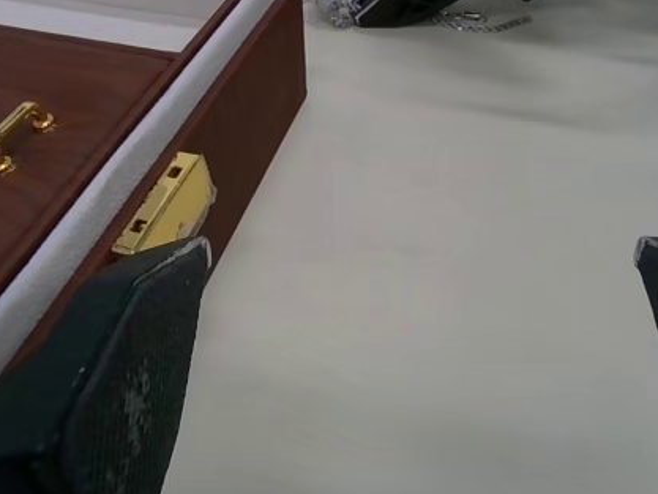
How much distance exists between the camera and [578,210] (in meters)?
0.200

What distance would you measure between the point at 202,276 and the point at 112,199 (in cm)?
4.4

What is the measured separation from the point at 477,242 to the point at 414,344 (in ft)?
0.141

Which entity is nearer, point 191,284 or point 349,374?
point 191,284

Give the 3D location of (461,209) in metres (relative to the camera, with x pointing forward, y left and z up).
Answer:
(0.203, -0.044, 0.013)

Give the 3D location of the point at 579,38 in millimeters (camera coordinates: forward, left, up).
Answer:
(268, -114, 94)

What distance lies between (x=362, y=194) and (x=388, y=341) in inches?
2.29

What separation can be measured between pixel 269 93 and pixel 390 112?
5.6 centimetres

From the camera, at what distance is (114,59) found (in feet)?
0.524

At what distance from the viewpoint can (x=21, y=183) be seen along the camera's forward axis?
13.1cm

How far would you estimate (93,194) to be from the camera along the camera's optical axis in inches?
5.06

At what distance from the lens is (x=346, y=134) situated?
0.230 meters

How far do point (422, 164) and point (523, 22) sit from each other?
0.372 ft

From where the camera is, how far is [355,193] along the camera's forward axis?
21.0cm

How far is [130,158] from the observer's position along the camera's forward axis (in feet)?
0.452

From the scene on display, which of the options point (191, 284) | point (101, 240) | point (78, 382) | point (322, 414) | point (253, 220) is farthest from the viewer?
point (253, 220)

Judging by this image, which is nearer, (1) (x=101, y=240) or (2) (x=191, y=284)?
(2) (x=191, y=284)

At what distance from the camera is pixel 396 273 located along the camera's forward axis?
0.187 meters

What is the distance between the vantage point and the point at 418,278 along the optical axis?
0.606 feet

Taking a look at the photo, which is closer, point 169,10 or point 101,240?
point 101,240

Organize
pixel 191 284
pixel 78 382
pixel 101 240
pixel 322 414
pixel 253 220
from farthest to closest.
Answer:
pixel 253 220
pixel 322 414
pixel 101 240
pixel 191 284
pixel 78 382

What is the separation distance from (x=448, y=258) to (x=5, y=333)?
122 millimetres

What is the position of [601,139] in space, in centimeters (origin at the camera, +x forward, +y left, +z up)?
(22.3, -10.2, 4.0)
